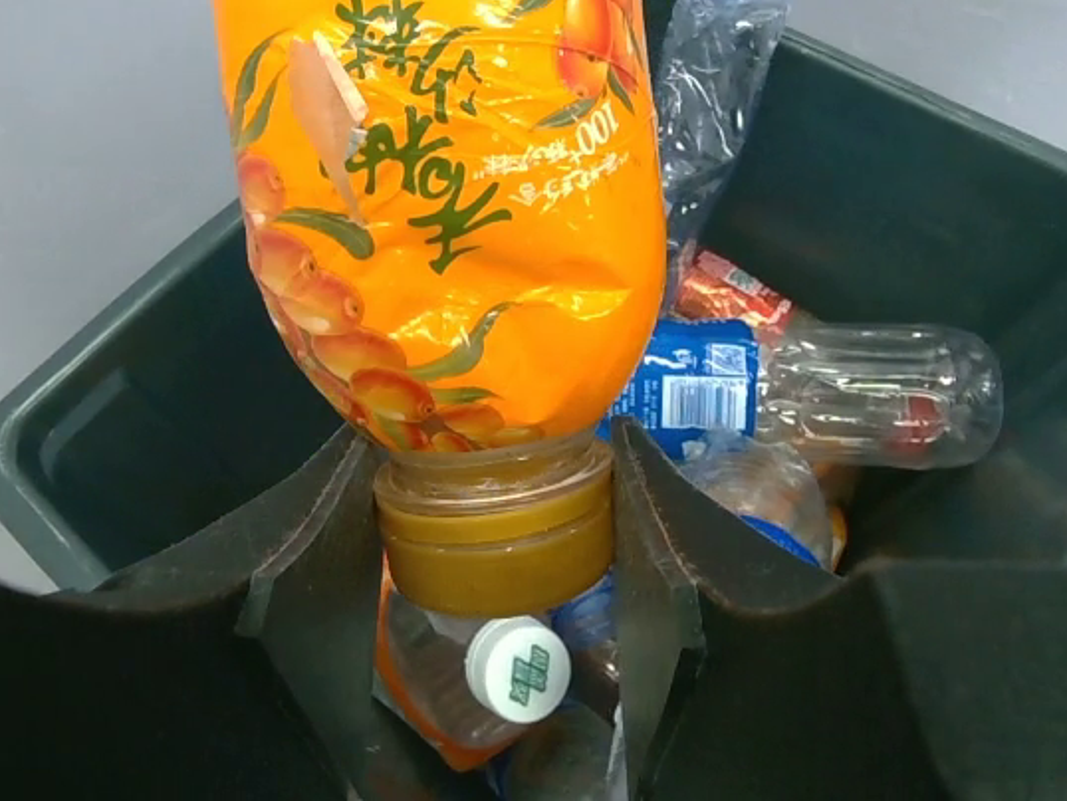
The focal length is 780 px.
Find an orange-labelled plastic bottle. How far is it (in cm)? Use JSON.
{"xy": [443, 187], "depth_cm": 10.4}
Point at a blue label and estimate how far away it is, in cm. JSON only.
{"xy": [701, 379], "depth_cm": 31.1}
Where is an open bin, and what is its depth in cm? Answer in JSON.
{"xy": [96, 425], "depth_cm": 24.0}
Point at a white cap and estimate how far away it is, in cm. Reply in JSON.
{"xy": [516, 667], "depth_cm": 23.8}
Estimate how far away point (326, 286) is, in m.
0.109
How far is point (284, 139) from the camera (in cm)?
10.5
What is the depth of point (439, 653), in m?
0.259
